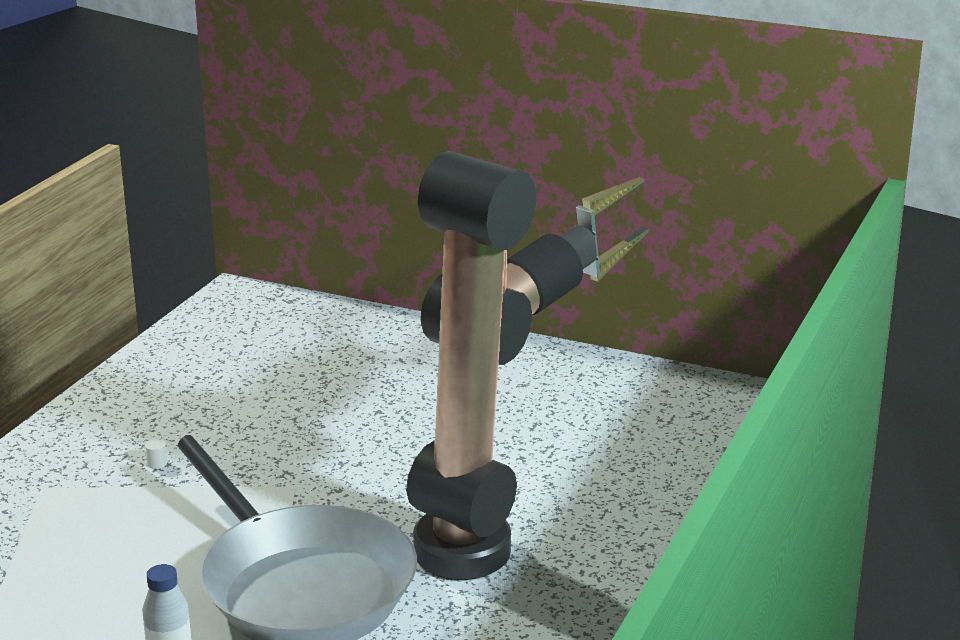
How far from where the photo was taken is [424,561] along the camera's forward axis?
77.52 inches

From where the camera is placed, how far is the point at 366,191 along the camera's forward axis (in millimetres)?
2525

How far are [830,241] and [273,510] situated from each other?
2.660 feet

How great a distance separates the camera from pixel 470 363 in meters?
1.873

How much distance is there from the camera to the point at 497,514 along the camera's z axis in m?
1.956

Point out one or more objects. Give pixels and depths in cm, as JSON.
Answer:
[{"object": "bottle", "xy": [165, 606], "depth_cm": 173.2}, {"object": "cap", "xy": [156, 453], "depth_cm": 216.9}]

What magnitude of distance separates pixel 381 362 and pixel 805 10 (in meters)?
2.531

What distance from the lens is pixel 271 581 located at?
6.407 ft

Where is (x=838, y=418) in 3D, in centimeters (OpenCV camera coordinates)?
(42.4, 11.6, 204.4)

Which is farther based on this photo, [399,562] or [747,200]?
[747,200]

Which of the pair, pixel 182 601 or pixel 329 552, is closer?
pixel 182 601

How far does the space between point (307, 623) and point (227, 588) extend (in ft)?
0.373

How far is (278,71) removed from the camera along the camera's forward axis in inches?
98.44

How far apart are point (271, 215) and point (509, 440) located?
0.603 metres

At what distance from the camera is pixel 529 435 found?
225.0 cm

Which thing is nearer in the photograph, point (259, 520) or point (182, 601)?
point (182, 601)

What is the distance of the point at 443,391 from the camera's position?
6.233 feet

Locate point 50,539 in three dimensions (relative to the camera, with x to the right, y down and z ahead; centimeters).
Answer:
(-50.6, 25.8, 203.7)
